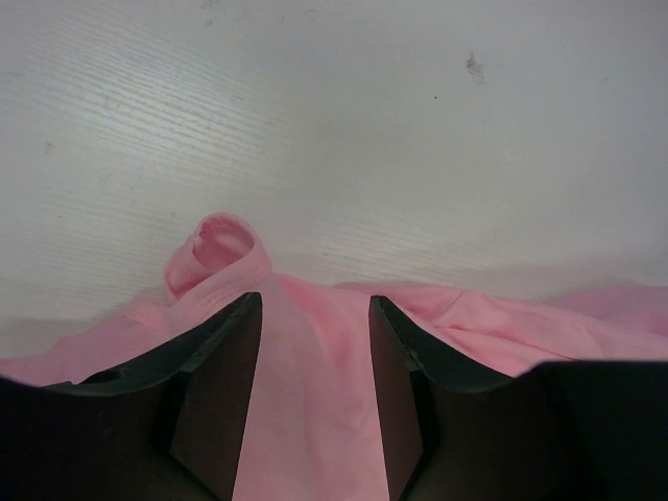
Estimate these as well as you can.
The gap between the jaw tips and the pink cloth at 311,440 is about 6.0 inches.
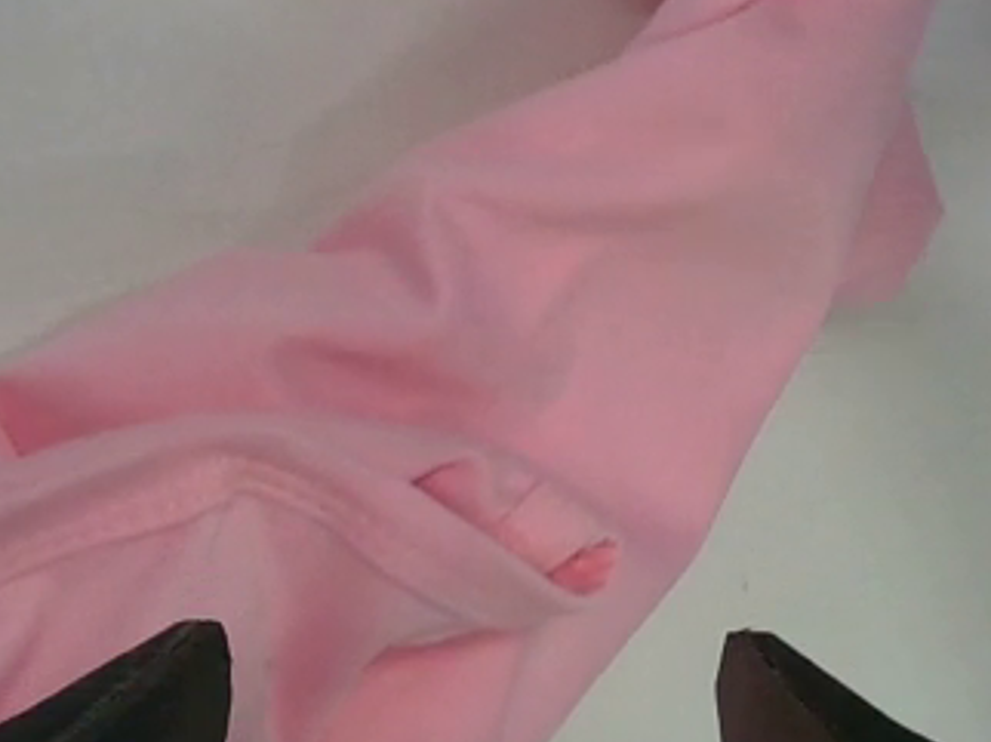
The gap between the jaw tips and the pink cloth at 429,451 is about 3.0 inches.
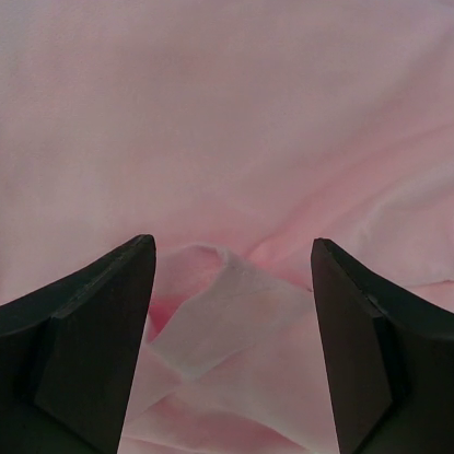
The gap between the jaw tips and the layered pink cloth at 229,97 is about 3.6 inches.
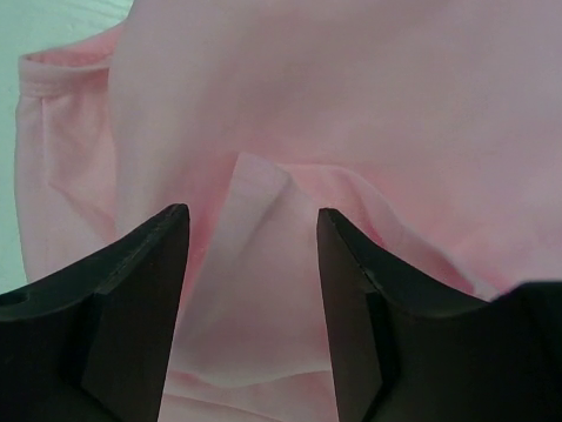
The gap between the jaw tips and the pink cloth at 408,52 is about 3.9 inches.
